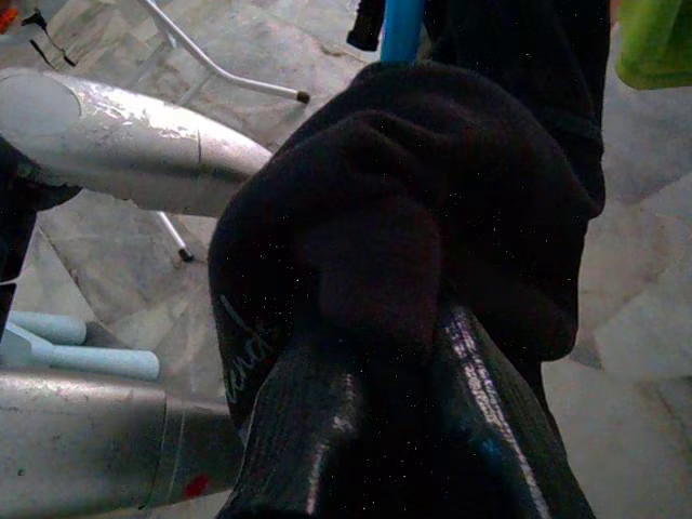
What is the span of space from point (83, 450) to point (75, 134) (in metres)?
0.220

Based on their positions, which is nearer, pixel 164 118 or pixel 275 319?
pixel 275 319

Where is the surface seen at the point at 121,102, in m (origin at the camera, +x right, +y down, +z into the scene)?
(-0.176, -0.119, 0.339)

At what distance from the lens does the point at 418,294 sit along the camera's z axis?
63mm

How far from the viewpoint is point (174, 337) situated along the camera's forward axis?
0.983 meters

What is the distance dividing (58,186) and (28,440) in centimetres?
18.2

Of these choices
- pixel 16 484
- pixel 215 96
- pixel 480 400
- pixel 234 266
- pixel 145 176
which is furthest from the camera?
pixel 215 96

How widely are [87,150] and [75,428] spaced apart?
196 millimetres

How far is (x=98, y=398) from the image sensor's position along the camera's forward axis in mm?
303

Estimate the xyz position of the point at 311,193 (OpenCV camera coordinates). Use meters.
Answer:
(-0.005, -0.010, 0.070)

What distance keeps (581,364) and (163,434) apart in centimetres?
67.3

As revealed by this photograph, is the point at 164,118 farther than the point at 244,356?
Yes

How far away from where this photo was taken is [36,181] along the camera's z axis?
1.037 ft

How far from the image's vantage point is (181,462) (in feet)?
1.099

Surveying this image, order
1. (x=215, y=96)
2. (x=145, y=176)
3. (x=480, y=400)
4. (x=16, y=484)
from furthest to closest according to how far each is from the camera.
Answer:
(x=215, y=96) > (x=145, y=176) > (x=16, y=484) > (x=480, y=400)

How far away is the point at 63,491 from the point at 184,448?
81 mm

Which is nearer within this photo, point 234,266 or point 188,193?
point 234,266

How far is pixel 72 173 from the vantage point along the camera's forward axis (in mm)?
324

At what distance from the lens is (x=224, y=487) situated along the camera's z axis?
14.65 inches

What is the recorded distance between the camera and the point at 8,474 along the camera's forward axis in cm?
26.0

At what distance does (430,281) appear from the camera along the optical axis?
0.065 m

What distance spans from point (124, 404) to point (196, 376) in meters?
0.663

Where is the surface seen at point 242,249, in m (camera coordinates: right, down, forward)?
(-0.018, -0.001, 0.077)
